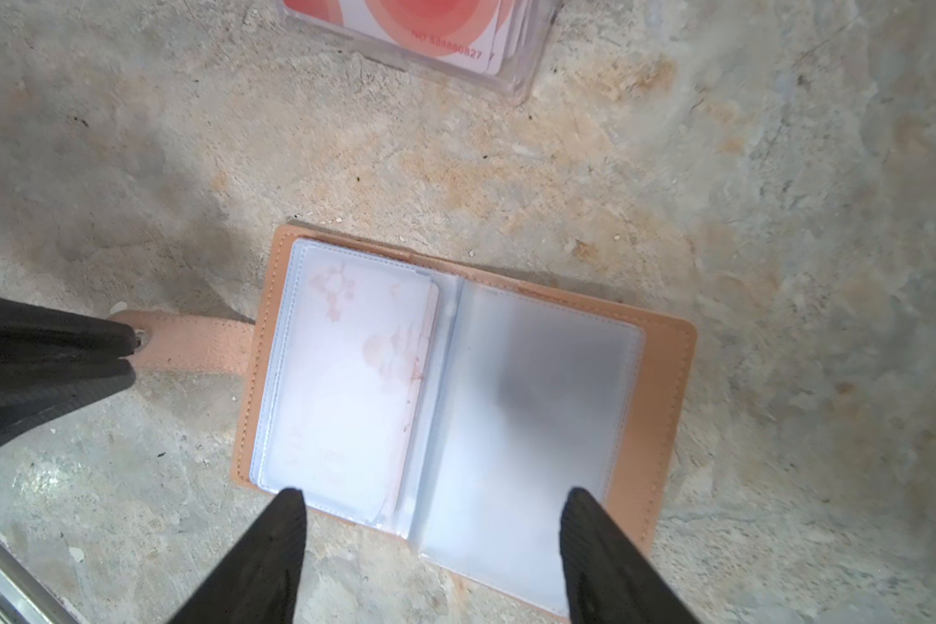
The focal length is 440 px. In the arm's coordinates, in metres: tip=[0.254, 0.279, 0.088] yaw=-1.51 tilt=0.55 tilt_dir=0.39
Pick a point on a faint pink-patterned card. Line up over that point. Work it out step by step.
Faint pink-patterned card: at (349, 366)
Spot straight below the gripper: (467, 415)
Error right in the picture ~ -0.046 m
Error up in the picture ~ 0.016 m
Picture right, in the arm's axes = (cos(yaw), sin(yaw)) = (cos(-1.51), sin(-1.51)) = (0.061, -0.998)
Picture up, in the arm's axes = (-sin(yaw), cos(yaw)) = (0.998, 0.061)
Move = error right * picture right + error up * picture up = -0.046 * (0.061, -0.998) + 0.016 * (0.998, 0.061) = (0.013, 0.047) m
New position = tip + move = (0.254, 0.279) + (0.013, 0.047) = (0.267, 0.326) m
Distance to move = sqrt(0.013**2 + 0.047**2) = 0.049 m
Lined up already (within 0.02 m)? 0.049 >= 0.02, so no
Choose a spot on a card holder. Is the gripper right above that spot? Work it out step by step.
Card holder: at (453, 392)
Spot straight below the gripper: (467, 415)
Error right in the picture ~ -0.005 m
Error up in the picture ~ 0.007 m
Picture right, in the arm's axes = (cos(yaw), sin(yaw)) = (cos(-1.51), sin(-1.51)) = (0.061, -0.998)
Picture up, in the arm's axes = (-sin(yaw), cos(yaw)) = (0.998, 0.061)
Move = error right * picture right + error up * picture up = -0.005 * (0.061, -0.998) + 0.007 * (0.998, 0.061) = (0.007, 0.005) m
New position = tip + move = (0.254, 0.279) + (0.007, 0.005) = (0.261, 0.284) m
Distance to move = sqrt(0.007**2 + 0.005**2) = 0.009 m
Lined up (within 0.02 m)? 0.009 < 0.02, so yes
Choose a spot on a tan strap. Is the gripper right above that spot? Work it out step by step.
Tan strap: at (185, 344)
Spot straight below the gripper: (467, 415)
Error right in the picture ~ -0.124 m
Error up in the picture ~ 0.021 m
Picture right, in the arm's axes = (cos(yaw), sin(yaw)) = (cos(-1.51), sin(-1.51)) = (0.061, -0.998)
Picture up, in the arm's axes = (-sin(yaw), cos(yaw)) = (0.998, 0.061)
Move = error right * picture right + error up * picture up = -0.124 * (0.061, -0.998) + 0.021 * (0.998, 0.061) = (0.013, 0.125) m
New position = tip + move = (0.254, 0.279) + (0.013, 0.125) = (0.267, 0.404) m
Distance to move = sqrt(0.013**2 + 0.125**2) = 0.126 m
Lined up (within 0.02 m)? 0.126 >= 0.02, so no
